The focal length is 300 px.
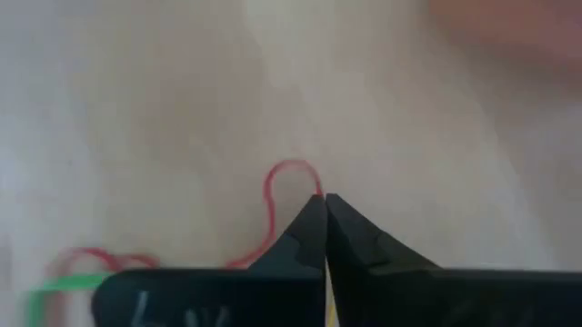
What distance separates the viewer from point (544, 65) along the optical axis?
0.468 ft

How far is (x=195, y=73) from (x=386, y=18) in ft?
0.325

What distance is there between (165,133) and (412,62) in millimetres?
124

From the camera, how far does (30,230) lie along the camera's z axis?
0.432 ft

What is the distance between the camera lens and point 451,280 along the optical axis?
1.37 inches

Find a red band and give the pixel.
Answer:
(268, 186)

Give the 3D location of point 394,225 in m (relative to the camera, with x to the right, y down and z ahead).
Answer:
(0.047, 0.028, 0.132)

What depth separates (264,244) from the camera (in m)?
0.130

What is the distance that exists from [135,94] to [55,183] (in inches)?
2.15

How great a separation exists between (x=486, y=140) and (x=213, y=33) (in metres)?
0.141

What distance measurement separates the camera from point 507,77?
0.142 metres

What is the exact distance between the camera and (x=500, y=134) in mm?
138

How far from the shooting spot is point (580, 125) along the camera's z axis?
0.453 feet

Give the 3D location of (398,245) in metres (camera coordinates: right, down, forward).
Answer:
(0.025, 0.019, 0.068)

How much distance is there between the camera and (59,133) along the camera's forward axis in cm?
13.9
